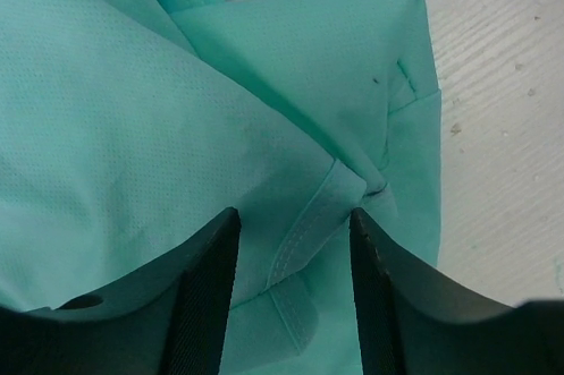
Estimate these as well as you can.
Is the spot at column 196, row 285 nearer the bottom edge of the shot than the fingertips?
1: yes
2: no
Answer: 1
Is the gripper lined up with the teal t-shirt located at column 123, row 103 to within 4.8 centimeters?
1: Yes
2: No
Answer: 2
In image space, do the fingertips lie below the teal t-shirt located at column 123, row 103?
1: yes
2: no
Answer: 1
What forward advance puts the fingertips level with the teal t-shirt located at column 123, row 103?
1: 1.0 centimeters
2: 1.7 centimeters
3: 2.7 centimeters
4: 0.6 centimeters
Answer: 3
